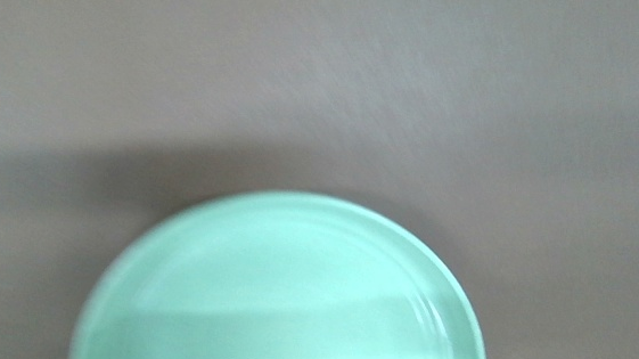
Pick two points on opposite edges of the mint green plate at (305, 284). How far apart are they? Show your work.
Real span ~ 18.5 cm
Opposite edges: (86, 305), (482, 341)
Span in pixels = sqrt((482 - 86)**2 + (341 - 305)**2) = 398 px
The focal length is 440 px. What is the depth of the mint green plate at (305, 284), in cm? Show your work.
Depth = focal length * real span / span in pixels = 440 * 18.5 / 398 = 20.5 cm
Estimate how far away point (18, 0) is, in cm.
19.3
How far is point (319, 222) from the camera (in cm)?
20.5
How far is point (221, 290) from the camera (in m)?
0.217
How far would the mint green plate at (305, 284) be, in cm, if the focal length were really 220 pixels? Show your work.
Depth = focal length * real span / span in pixels = 220 * 18.5 / 398 = 10.2 cm
